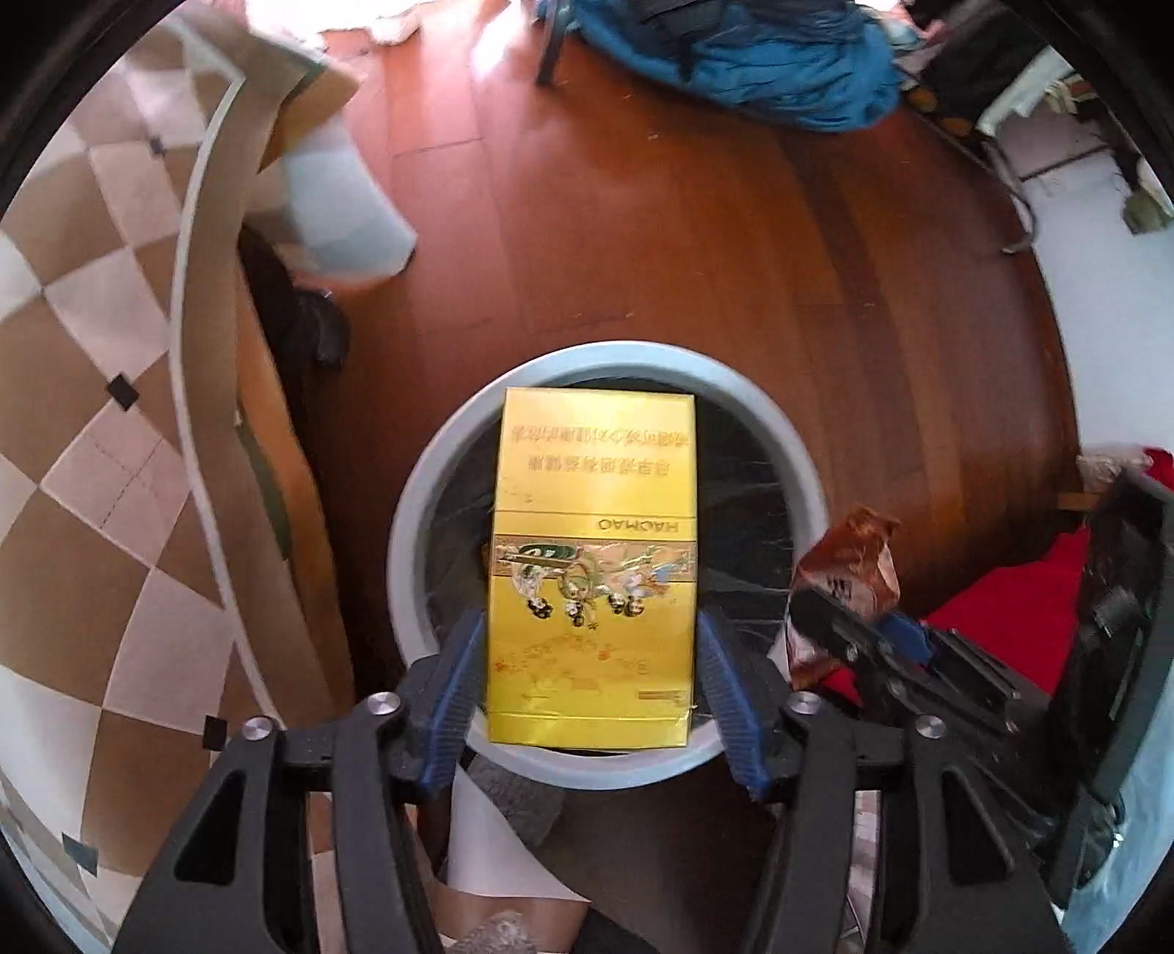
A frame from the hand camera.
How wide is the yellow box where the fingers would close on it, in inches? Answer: 2.1
